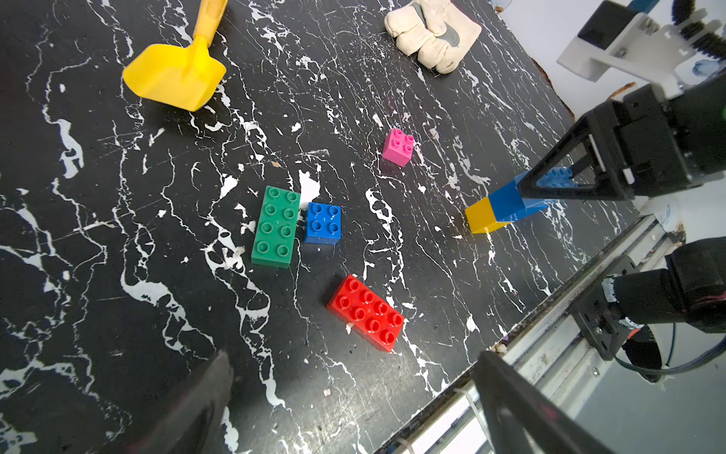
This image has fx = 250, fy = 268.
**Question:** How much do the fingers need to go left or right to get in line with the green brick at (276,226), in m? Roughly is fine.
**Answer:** left: 0.07 m

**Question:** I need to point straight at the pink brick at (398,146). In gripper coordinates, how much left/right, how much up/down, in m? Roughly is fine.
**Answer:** right: 0.05 m; up: 0.03 m

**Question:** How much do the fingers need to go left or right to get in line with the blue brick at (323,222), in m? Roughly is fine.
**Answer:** left: 0.03 m

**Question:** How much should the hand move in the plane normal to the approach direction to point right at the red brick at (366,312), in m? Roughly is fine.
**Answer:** right: 0.01 m; down: 0.07 m

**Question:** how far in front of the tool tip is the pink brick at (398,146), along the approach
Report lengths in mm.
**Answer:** 242 mm

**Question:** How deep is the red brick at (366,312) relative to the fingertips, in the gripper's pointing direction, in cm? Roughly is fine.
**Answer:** 10 cm

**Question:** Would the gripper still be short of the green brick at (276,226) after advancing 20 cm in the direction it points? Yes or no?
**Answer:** no

